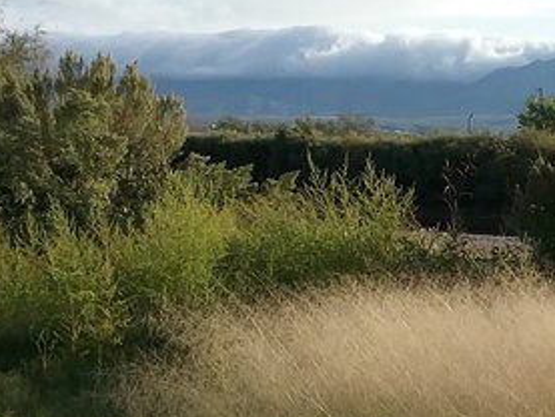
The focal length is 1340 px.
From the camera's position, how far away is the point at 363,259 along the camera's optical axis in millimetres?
10966

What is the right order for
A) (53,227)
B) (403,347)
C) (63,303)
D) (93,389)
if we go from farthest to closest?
(53,227) > (63,303) > (93,389) > (403,347)

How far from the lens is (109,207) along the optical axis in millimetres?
14435

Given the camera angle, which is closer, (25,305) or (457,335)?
(457,335)

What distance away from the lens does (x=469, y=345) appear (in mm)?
6056

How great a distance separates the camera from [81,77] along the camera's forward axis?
15679mm

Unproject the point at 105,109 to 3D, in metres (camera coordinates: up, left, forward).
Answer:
(1.10, 1.90, 15.16)

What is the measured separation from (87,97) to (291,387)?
9332 millimetres

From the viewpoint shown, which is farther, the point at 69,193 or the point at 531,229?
the point at 69,193

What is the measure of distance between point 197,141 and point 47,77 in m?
21.4

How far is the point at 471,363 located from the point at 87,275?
5213 mm

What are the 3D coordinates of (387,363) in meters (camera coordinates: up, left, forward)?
(-0.69, -0.49, 5.95)

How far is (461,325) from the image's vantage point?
21.4 ft

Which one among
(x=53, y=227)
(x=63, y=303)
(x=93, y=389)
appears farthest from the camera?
(x=53, y=227)

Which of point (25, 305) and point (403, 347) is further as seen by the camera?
point (25, 305)

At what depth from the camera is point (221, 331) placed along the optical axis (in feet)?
26.7

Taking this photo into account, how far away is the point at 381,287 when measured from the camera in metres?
9.10

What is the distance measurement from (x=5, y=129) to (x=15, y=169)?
55cm

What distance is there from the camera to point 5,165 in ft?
47.6

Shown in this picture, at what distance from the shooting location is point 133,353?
32.3 ft

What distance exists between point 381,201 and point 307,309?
352 cm

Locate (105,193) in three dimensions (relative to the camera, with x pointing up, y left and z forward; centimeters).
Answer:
(16, 181, 1444)

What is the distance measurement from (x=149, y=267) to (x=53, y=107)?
4715 mm
